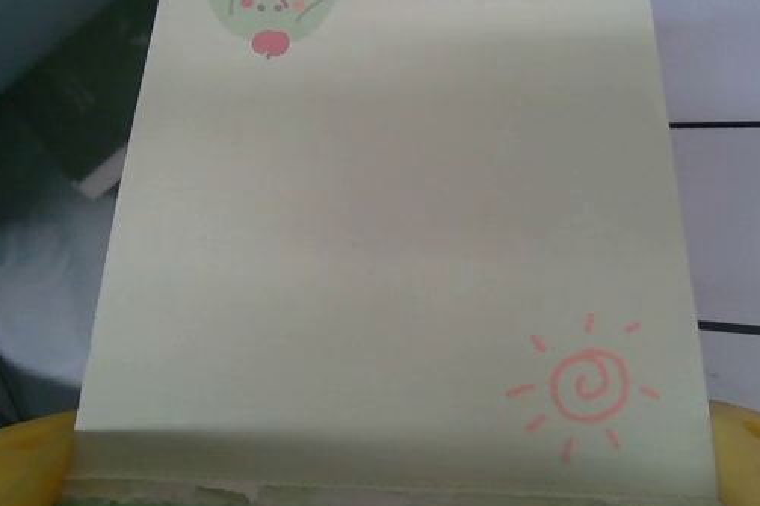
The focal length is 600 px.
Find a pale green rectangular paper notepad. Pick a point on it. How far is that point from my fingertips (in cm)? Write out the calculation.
Where the fingertips would meet: at (389, 441), depth ≈ 9.3 cm
Pale green rectangular paper notepad: at (392, 200), depth ≈ 9.1 cm
Forward = object depth − fingertip depth = 9.1 − 9.3 = -0.2 cm
Right of the fingertips ≈ 0.0 cm
Down from the fingertips ≈ -3.8 cm
Distance = √(forward² + right² + down²) = √((-0.2)² + 0.0² + (-3.8)²) = 3.8 cm
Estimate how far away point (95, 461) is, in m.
0.08
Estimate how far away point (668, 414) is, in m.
0.08
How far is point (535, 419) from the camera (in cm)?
7.8
